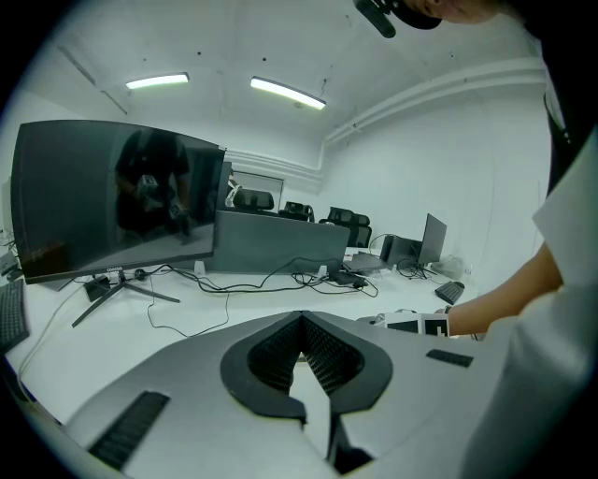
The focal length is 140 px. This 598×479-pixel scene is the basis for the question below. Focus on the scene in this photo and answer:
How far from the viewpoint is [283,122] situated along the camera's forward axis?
9.046ft

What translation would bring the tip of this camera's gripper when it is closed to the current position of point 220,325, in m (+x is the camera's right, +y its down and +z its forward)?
(-0.208, 0.159, 0.187)

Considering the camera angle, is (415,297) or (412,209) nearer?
(415,297)

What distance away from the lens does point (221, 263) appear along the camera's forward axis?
527 millimetres

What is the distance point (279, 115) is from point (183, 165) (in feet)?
11.982

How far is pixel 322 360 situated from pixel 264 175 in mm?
3891

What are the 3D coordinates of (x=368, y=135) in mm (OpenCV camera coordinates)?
(1353, -2072, 2207)

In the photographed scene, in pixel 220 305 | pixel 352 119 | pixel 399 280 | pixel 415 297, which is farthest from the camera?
pixel 352 119

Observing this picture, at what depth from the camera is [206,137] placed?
235.0 centimetres

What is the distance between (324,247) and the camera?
668mm

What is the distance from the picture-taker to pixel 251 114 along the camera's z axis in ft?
8.212

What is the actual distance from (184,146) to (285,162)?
2963mm

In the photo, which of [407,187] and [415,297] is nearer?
[415,297]

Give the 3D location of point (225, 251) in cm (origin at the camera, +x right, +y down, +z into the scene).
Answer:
(-29.2, 4.1, 51.9)

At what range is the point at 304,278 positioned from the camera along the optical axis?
0.633 m

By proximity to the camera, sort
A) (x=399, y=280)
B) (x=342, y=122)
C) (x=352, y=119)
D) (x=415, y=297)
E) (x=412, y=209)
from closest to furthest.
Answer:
1. (x=415, y=297)
2. (x=399, y=280)
3. (x=412, y=209)
4. (x=352, y=119)
5. (x=342, y=122)

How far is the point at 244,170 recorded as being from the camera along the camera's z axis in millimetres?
3214

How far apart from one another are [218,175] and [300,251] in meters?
0.438

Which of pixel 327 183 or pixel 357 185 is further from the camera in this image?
pixel 327 183

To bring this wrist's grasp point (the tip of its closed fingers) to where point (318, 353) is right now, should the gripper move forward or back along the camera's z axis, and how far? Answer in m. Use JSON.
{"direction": "back", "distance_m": 0.029}

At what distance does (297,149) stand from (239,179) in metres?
1.635

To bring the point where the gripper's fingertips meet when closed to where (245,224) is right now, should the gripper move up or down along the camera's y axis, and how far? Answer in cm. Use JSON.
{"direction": "up", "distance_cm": 11.5}

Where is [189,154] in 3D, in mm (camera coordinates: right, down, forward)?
(-301, -236, 291)

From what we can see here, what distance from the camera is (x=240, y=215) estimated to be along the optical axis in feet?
1.639

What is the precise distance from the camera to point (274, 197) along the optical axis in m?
3.685

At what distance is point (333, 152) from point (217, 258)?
12.584 feet

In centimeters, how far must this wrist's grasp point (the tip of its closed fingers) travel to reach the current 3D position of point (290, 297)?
39.7
